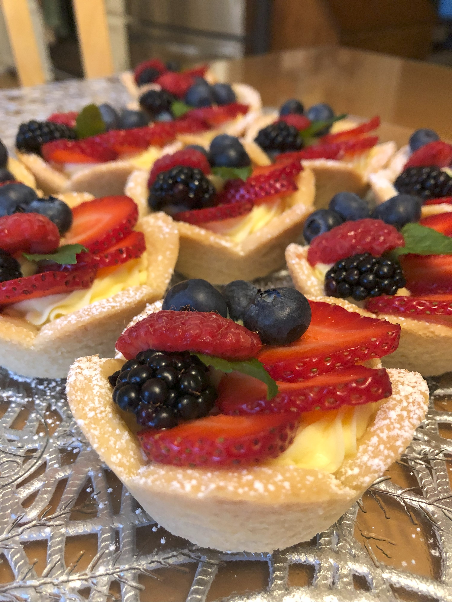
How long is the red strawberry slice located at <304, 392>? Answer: 3.6 centimetres
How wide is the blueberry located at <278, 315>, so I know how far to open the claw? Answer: 1.5 centimetres
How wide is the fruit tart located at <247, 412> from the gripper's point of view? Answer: 7.5 centimetres
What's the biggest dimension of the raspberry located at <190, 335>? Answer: 2.9 centimetres
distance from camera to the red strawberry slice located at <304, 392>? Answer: 12.8 centimetres
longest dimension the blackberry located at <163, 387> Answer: 2.2 centimetres
